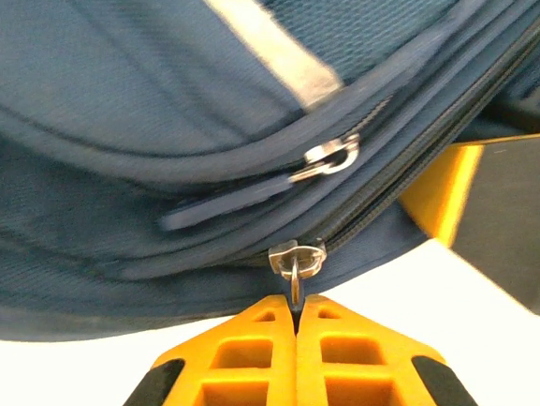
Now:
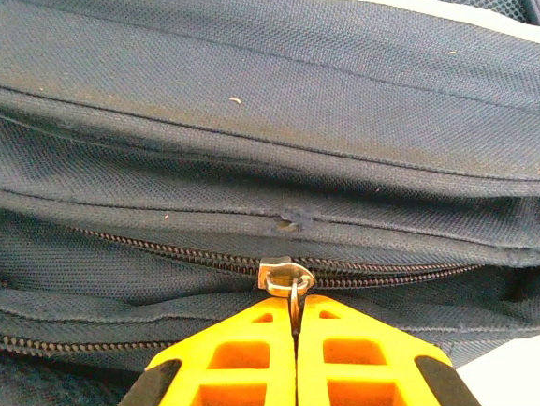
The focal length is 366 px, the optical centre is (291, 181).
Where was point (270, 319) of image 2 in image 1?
on the gripper
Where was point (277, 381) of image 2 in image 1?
on the gripper
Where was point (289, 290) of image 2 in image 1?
moved
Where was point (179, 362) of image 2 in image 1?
on the gripper
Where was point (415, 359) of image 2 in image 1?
on the gripper
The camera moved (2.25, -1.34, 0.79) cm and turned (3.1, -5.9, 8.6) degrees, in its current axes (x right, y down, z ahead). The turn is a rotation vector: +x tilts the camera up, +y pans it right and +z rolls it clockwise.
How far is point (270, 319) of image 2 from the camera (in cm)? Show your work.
Same point in image 1: it moves with the camera, so can't triangulate
Estimated depth ≈ 8.0 cm
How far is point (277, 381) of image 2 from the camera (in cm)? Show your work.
Same point in image 1: it moves with the camera, so can't triangulate
Estimated depth ≈ 5.7 cm
